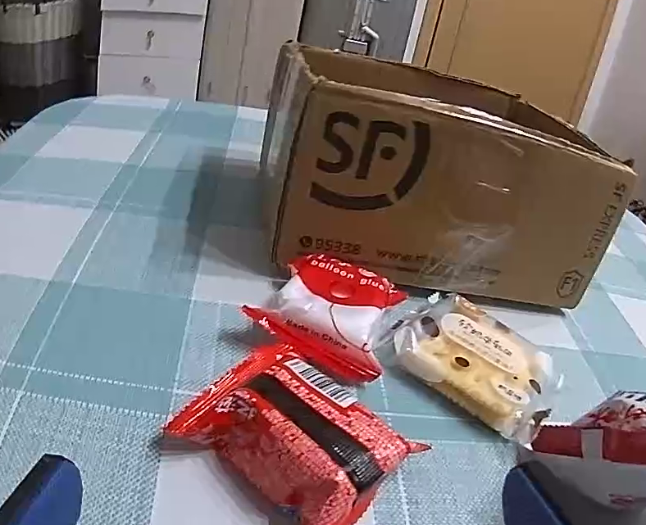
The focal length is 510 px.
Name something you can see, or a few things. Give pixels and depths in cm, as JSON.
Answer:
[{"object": "box", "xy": [437, 187], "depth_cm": 28.6}]

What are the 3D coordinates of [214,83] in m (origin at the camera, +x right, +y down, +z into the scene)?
(-0.396, -0.678, 1.781)

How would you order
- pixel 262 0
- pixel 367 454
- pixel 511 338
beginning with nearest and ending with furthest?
pixel 367 454 < pixel 511 338 < pixel 262 0

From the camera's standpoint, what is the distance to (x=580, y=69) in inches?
104.71

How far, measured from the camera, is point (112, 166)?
1.292 feet

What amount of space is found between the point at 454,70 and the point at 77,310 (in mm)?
2713

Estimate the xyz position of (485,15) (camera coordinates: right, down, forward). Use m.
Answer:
(0.890, -1.362, 2.412)

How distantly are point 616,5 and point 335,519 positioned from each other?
3361 millimetres

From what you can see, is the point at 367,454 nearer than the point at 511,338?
Yes

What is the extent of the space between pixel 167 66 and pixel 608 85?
2637mm

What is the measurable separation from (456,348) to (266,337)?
102mm

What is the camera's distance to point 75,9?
161.5 cm

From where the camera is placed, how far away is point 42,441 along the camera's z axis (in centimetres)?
17.3

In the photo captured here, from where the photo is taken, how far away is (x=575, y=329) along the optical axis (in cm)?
32.8

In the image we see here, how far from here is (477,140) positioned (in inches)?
10.75

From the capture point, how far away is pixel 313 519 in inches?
6.17

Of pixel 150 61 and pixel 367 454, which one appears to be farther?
pixel 150 61

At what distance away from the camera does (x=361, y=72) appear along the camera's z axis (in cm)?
41.2
